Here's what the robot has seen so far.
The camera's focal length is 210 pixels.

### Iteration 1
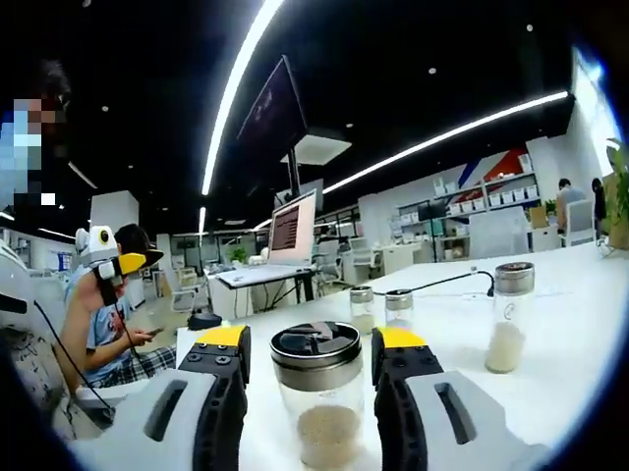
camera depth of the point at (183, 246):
4.88 meters
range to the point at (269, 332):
0.42 meters

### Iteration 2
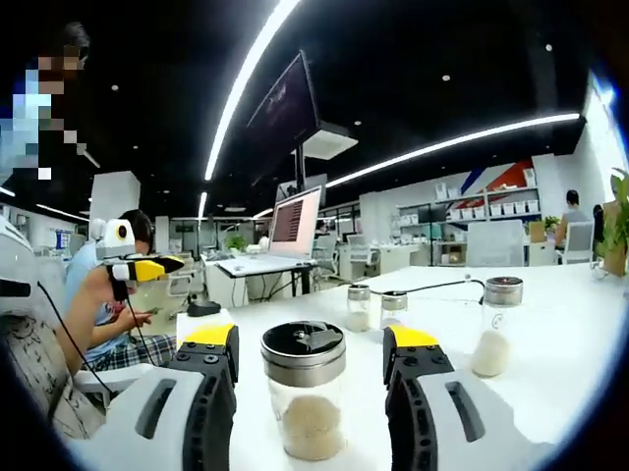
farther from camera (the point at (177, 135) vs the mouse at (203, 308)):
the point at (177, 135)
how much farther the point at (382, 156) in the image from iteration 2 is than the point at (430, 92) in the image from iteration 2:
2.08 meters

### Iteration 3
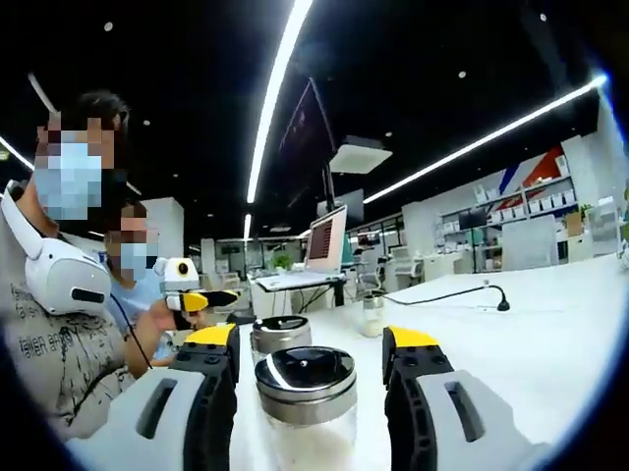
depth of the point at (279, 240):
5.43 meters
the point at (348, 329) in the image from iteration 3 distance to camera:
0.48 meters
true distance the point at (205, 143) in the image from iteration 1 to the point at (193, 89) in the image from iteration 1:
1.26 meters
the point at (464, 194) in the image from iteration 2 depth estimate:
4.08 meters
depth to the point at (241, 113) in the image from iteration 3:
2.40 meters
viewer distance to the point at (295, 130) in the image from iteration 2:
0.61 meters
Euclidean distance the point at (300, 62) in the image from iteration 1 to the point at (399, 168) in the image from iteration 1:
3.82 meters
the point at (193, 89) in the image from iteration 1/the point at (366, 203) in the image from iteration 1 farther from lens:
the point at (366, 203) in the image from iteration 1
